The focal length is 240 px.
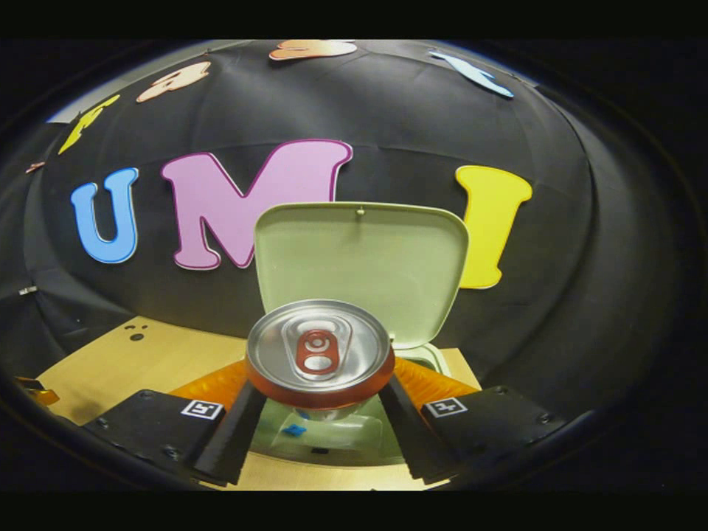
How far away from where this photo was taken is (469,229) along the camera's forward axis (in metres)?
0.399

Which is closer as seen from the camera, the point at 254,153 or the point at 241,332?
the point at 254,153

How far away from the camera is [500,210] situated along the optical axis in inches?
14.91

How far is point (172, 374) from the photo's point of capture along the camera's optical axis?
407 millimetres

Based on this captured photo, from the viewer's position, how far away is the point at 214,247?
39.9 cm

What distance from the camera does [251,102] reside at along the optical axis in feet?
0.933

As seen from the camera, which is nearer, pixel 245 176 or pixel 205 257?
pixel 245 176

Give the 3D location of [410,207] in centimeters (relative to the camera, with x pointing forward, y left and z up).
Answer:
(19.1, -5.0, 5.6)

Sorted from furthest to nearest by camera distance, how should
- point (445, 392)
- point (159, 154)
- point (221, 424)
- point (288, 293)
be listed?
point (159, 154) > point (288, 293) > point (445, 392) > point (221, 424)

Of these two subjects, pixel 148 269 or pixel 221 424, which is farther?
pixel 148 269

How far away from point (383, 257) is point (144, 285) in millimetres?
649

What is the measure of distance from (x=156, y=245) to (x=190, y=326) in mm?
359

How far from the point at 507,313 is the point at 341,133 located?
0.621m

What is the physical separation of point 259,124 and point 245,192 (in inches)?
5.67

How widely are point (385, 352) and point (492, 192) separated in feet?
1.383

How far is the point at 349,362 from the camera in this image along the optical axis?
0.261 ft

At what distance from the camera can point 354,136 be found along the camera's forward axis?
0.324 metres

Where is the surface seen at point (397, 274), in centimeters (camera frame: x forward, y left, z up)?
(22.6, -4.3, -1.0)

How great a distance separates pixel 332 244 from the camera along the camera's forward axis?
21.4 centimetres

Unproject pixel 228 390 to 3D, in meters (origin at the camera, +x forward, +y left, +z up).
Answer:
(0.080, 0.055, -0.065)

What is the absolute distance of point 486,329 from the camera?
55.3 centimetres

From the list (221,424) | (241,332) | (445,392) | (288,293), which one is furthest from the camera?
(241,332)

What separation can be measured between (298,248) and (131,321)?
0.962 metres
